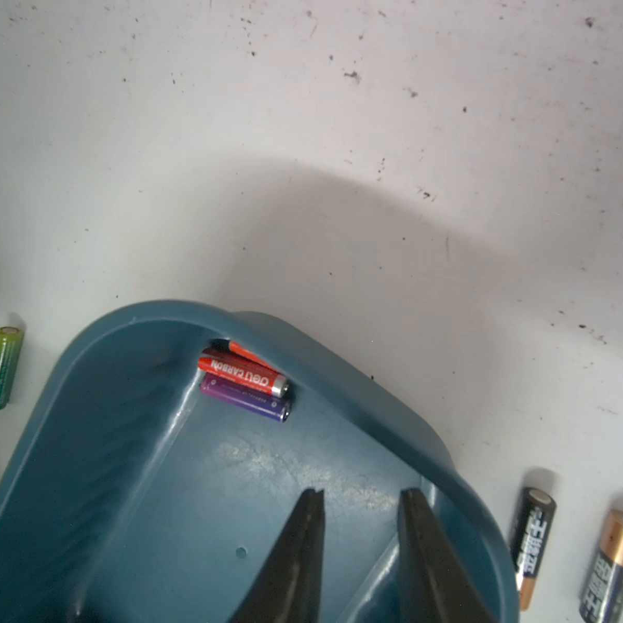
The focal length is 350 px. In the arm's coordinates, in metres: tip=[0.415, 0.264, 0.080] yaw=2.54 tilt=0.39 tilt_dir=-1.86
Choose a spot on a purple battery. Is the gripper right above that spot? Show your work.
Purple battery: at (218, 388)
Going straight down, the gripper lands at: (372, 410)
Error right in the picture ~ -0.072 m
Error up in the picture ~ 0.010 m
Picture right, in the arm's axes = (cos(yaw), sin(yaw)) = (cos(2.54), sin(2.54)) = (-0.824, 0.566)
Picture up, in the arm's axes = (-sin(yaw), cos(yaw)) = (-0.566, -0.824)
Move = error right * picture right + error up * picture up = -0.072 * (-0.824, 0.566) + 0.010 * (-0.566, -0.824) = (0.054, -0.049) m
Goal = tip + move = (0.415, 0.264) + (0.054, -0.049) = (0.469, 0.215) m
Length of the move = sqrt(0.054**2 + (-0.049)**2) = 0.073 m
Lined up (within 0.02 m)? 0.073 >= 0.02, so no
